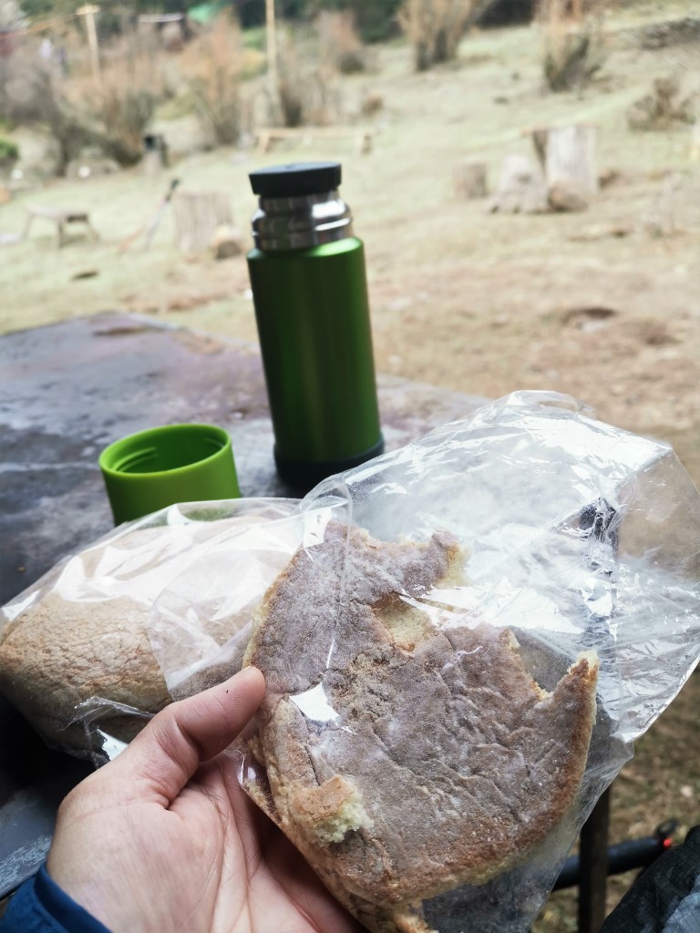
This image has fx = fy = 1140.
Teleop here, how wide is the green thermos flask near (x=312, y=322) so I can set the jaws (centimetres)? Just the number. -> 7.4
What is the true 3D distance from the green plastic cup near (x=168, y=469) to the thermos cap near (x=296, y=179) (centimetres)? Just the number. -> 21.4
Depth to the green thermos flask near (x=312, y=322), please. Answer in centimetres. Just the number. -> 76.1
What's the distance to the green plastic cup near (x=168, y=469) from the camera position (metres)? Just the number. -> 0.784
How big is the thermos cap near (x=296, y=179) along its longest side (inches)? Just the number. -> 2.3
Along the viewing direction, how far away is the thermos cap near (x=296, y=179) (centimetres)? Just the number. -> 73.0
